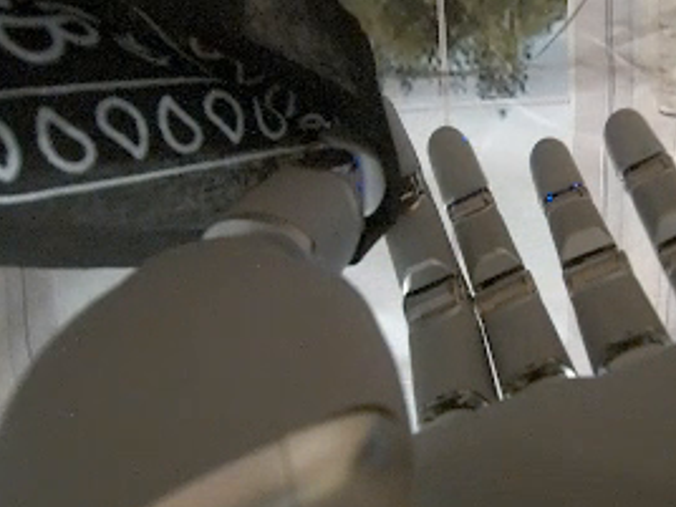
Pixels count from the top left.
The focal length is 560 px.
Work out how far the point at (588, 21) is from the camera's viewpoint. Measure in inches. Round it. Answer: 12 in
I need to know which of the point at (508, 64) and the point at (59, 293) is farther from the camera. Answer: the point at (59, 293)
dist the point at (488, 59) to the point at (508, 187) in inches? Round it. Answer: 3 in
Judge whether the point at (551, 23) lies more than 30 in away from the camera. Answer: no
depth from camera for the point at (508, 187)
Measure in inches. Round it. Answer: 14 in
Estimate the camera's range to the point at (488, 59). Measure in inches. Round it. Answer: 13 in
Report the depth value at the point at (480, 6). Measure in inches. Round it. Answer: 13 in
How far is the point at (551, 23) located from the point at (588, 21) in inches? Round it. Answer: 1 in
